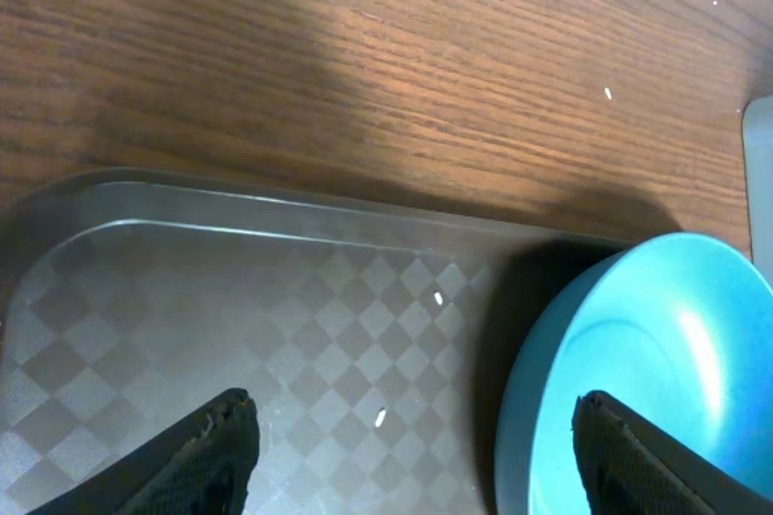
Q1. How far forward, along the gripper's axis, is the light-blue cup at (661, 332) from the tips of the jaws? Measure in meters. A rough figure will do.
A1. About 0.16 m

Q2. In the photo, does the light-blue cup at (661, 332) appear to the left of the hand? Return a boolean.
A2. False

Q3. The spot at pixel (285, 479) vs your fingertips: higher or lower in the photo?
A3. Lower

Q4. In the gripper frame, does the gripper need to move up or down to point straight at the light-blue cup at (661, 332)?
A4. Down

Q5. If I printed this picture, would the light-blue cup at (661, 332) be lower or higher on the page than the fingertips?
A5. Higher

